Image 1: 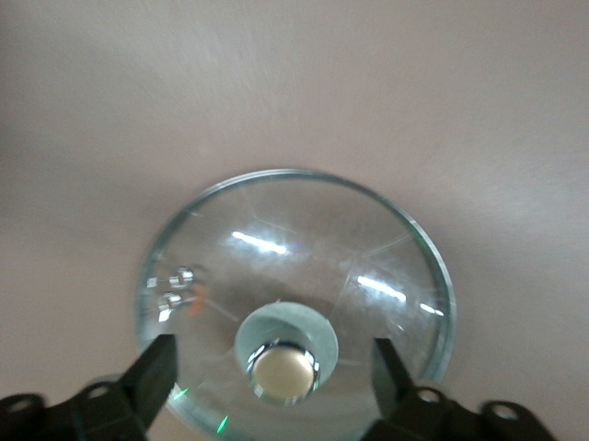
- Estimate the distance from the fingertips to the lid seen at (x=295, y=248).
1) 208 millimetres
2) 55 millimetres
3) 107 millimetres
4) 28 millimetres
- 3) 107 millimetres
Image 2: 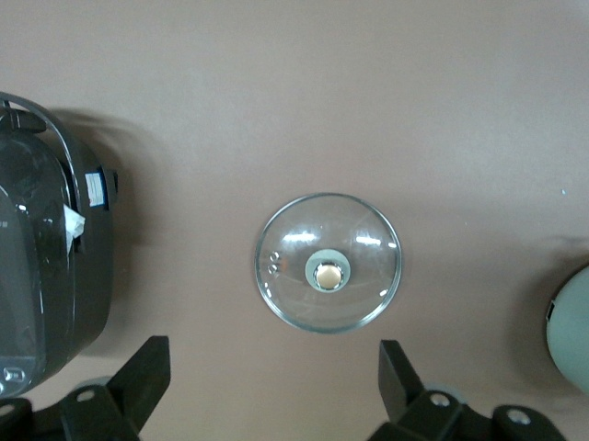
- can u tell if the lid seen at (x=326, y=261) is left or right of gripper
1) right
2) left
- 1) right
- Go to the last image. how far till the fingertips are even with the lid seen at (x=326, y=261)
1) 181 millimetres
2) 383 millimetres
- 2) 383 millimetres
